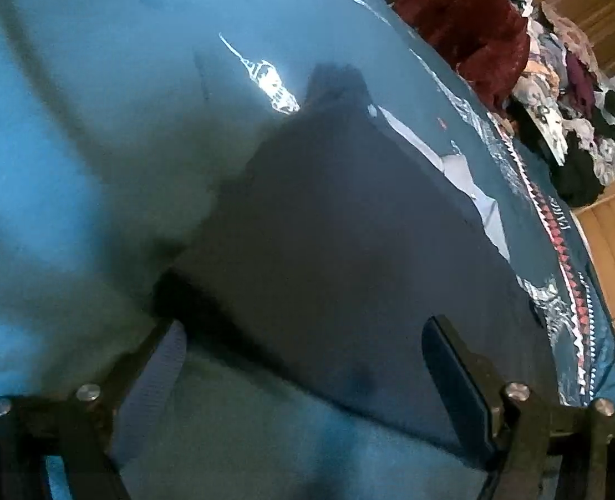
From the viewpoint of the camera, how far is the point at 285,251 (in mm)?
127

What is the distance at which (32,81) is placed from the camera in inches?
3.16

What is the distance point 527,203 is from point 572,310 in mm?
278

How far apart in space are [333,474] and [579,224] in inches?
62.84

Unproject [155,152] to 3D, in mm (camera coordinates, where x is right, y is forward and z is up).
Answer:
(-59, 120, 37)

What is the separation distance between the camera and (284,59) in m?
0.227

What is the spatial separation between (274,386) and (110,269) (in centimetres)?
6.7

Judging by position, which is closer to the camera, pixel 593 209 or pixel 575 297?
pixel 575 297

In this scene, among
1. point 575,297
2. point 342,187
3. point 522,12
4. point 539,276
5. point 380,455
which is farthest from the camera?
point 522,12

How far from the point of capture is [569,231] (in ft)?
3.036

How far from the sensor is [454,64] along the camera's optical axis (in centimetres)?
114.0

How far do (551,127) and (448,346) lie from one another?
5.237 feet

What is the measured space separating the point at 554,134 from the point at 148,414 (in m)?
1.661

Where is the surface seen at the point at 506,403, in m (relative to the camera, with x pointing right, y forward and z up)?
(0.049, 0.067, -0.038)

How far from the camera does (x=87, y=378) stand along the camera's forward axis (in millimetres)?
75

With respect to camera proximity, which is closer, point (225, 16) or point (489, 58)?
point (225, 16)

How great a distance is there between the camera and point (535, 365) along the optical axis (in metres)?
0.314

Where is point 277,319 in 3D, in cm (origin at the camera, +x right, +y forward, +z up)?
(-1.0, 11.3, -2.3)

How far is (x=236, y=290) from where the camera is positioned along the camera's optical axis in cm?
10.4

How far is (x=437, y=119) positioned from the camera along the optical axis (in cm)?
44.1

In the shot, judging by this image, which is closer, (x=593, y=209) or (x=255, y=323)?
(x=255, y=323)

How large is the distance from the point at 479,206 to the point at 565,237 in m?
0.777

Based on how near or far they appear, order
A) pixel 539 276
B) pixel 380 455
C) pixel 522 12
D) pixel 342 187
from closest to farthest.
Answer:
pixel 380 455 → pixel 342 187 → pixel 539 276 → pixel 522 12
